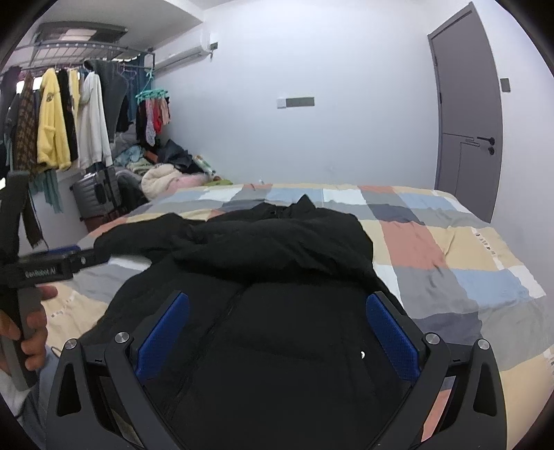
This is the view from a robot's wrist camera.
Question: From the camera's point of view, which is nearer: the point at (264, 349) or the point at (428, 88)?
a) the point at (428, 88)
b) the point at (264, 349)
Answer: b)

Question: From the camera's point of view, which is nearer: the point at (379, 302) or the suitcase at (97, 193)?
a) the point at (379, 302)
b) the suitcase at (97, 193)
Answer: a)

Question: From the camera's point of view, which is nearer: the point at (448, 244) or the point at (223, 303)?
a) the point at (448, 244)
b) the point at (223, 303)
Answer: b)

Question: From the camera's point of view, which is nearer: the point at (339, 130) or the point at (184, 386)?
a) the point at (184, 386)
b) the point at (339, 130)
Answer: a)

Question: What is the direct line distance between the suitcase at (97, 193) and the point at (223, 303)?
a) 1340mm
b) 1895mm
c) 2680mm
Answer: b)

